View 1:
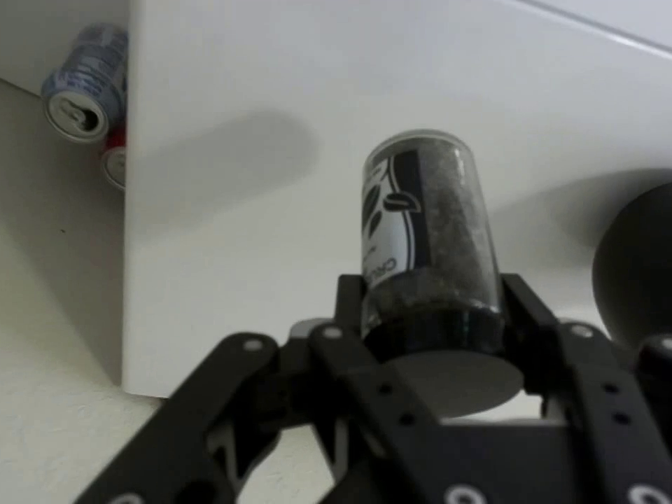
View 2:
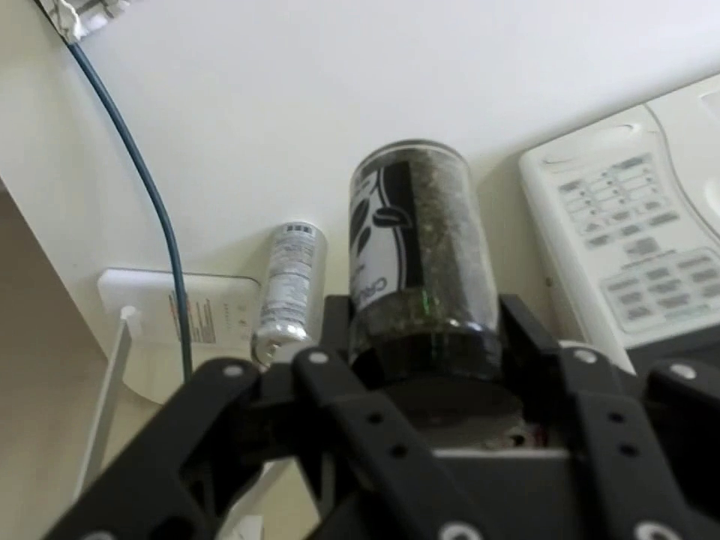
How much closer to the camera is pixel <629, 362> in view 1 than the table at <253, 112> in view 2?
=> 35.8 cm
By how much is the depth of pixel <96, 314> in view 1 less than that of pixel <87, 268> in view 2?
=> 15.5 cm
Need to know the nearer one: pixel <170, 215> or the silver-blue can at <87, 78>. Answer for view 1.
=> pixel <170, 215>
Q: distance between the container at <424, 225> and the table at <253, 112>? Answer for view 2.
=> approximately 36.1 cm
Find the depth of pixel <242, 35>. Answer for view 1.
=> approximately 20.5 cm
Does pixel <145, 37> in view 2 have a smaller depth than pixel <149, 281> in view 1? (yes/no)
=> no
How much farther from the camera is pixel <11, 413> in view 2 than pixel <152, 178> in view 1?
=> 54.3 cm
